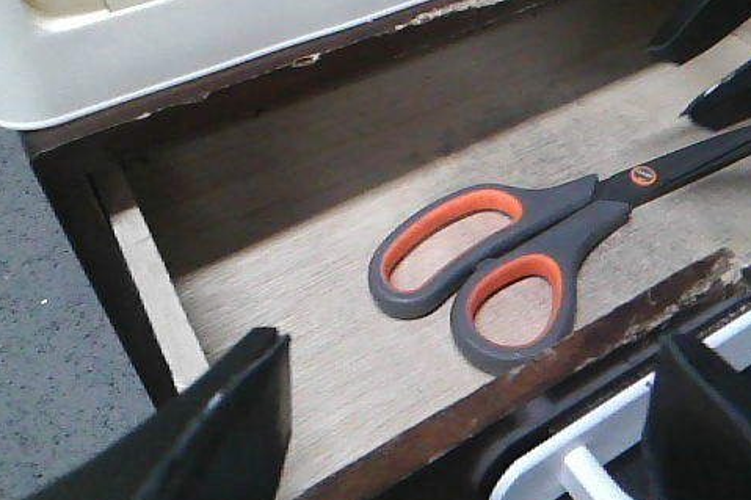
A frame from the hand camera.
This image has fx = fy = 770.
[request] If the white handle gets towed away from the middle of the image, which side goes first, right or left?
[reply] right
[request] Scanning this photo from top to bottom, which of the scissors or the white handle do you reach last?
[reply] the white handle
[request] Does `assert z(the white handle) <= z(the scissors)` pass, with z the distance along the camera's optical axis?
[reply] yes
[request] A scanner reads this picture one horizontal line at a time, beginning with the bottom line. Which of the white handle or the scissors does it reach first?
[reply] the white handle
